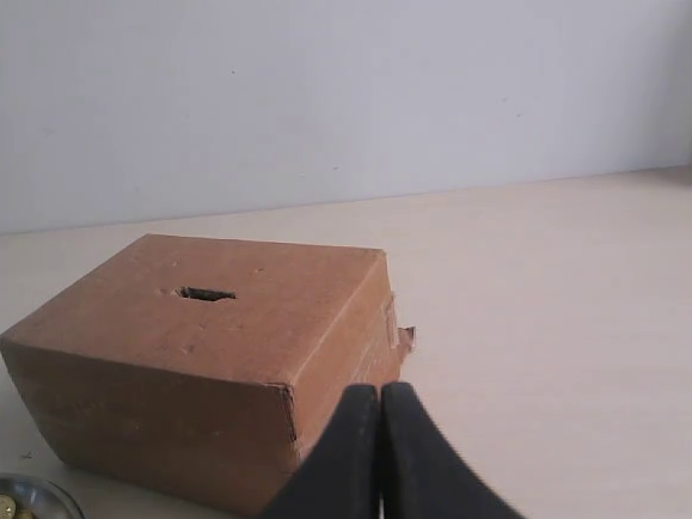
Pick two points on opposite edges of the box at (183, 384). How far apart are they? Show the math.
Actual span ≈ 24.8 cm
Opposite edges: (70, 464), (378, 249)
Span in pixels = √((378 - 70)² + (464 - 249)²) = 376 px
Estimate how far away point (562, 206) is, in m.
0.627
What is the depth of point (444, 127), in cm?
66.2
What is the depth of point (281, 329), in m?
0.315
